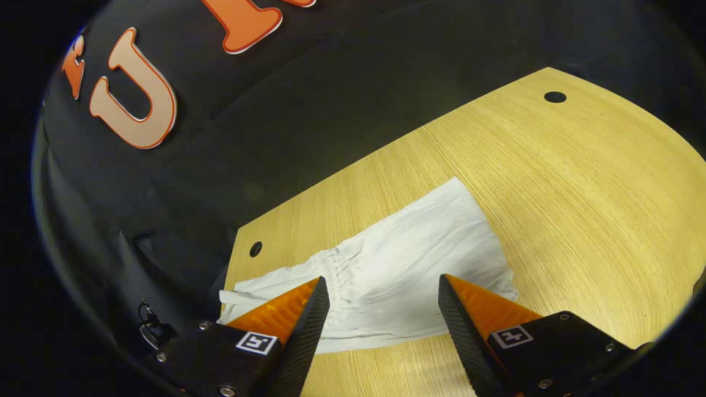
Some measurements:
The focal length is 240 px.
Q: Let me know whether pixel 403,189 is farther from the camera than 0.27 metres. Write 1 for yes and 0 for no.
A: 1
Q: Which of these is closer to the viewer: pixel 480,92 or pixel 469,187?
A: pixel 469,187
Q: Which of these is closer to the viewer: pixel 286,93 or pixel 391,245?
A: pixel 391,245
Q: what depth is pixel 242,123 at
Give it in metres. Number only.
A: 0.440
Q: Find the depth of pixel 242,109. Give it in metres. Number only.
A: 0.410
